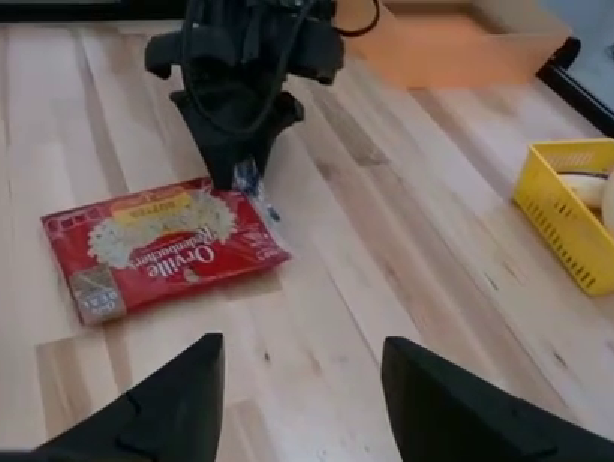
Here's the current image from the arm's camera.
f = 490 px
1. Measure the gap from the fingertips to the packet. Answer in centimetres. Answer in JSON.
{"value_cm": 26.7}
